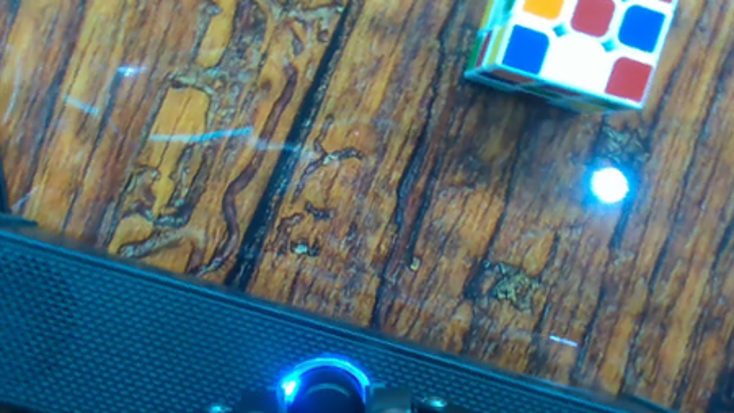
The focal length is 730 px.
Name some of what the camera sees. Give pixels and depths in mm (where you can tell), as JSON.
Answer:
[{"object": "speaker", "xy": [25, 330], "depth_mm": 254}, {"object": "knob", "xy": [331, 386]}]

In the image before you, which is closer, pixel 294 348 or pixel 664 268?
pixel 294 348

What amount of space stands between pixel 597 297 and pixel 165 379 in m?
0.189

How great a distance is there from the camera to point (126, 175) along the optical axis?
1.023 feet

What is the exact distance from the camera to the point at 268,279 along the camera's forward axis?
32.2 cm

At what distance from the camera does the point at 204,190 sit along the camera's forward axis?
31.6cm

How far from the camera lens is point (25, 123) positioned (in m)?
0.308

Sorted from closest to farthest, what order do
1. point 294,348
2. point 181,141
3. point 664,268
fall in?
point 294,348
point 181,141
point 664,268

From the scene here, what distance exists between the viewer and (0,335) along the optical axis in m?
0.254

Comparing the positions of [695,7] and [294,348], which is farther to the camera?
[695,7]

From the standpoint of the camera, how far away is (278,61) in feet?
1.026

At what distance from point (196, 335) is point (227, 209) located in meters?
0.073

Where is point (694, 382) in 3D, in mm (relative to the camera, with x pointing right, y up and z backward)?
(147, -79, -340)

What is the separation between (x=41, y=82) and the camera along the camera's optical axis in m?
0.307

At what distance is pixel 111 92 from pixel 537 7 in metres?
0.176

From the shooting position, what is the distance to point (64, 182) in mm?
311

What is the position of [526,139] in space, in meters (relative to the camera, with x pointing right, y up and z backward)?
(0.069, 0.029, -0.324)

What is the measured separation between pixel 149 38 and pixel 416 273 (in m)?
0.153
